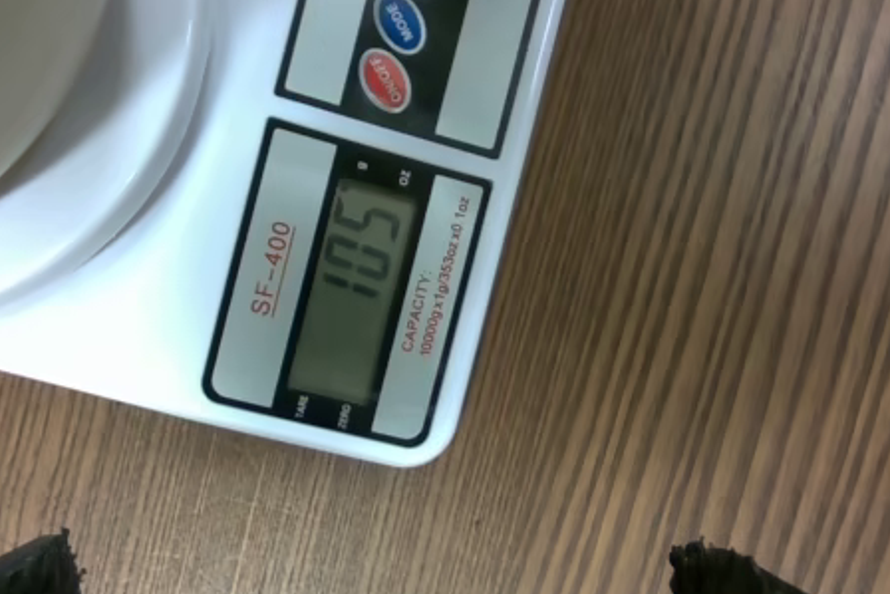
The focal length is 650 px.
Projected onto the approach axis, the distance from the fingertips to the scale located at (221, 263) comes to 7cm.
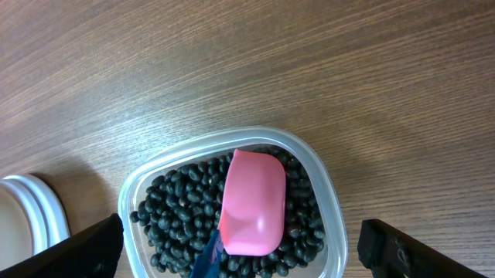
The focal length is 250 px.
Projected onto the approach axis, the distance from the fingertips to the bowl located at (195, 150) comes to 9cm.
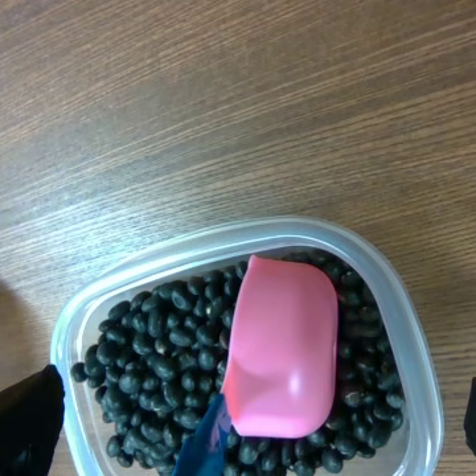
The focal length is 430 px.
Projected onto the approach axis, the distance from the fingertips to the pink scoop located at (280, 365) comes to 5cm.
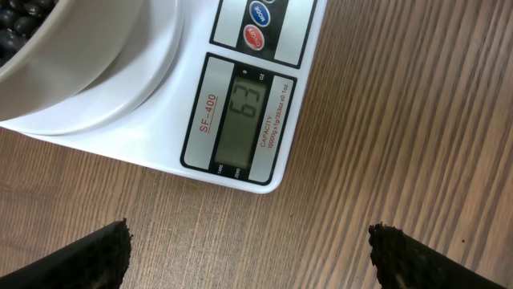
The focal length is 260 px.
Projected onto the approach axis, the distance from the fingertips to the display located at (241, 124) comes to 7cm.
